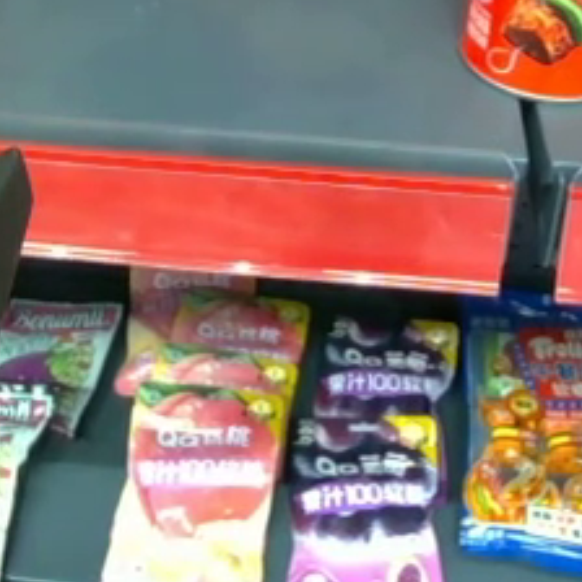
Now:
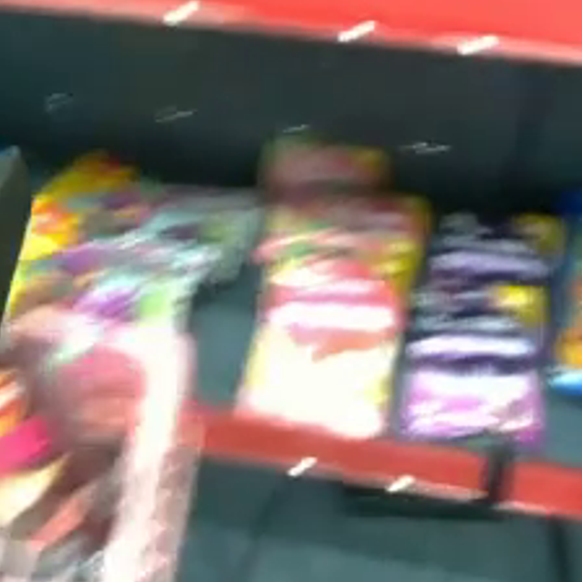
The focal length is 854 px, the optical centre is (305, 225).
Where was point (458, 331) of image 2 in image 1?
[346, 477]
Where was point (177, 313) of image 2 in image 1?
[4, 486]
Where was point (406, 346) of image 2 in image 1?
[285, 504]
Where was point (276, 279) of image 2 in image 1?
[130, 431]
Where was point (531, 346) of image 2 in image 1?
[430, 493]
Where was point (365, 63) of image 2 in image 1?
hidden
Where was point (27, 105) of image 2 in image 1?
out of view
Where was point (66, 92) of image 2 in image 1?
out of view
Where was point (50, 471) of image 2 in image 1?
out of view
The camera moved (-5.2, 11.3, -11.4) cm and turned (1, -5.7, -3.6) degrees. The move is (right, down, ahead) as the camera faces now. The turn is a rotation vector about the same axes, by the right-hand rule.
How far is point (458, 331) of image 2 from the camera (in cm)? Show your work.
Match in image 1: (346, 477)
Lens distortion: small
Corrected for the turn = (346, 477) rotated by (-1, 5.7, 3.6) degrees = (416, 500)
Shift in y = 500 - 331 = 169 px
Pixels from centre = 500 - 225 = 275 px
Depth = (focal length · move down - pixels from centre · move ahead) / shift = (854 · 11.3 - 275 · (-11.4)) / 169 = (9650.2 - (-3135)) / 169 = 12785.2 / 169 = 75.7 cm
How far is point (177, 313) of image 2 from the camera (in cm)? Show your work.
Match in image 1: (4, 486)
Lens distortion: small
Corrected for the turn = (4, 486) rotated by (-1, 5.7, 3.6) degrees = (80, 478)
Shift in y = 478 - 313 = 165 px
Pixels from centre = 478 - 225 = 253 px
Depth = (focal length · move down - pixels from centre · move ahead) / shift = (854 · 11.3 - 253 · (-11.4)) / 165 = (9650.2 - (-2884.2)) / 165 = 12534.4 / 165 = 76.0 cm
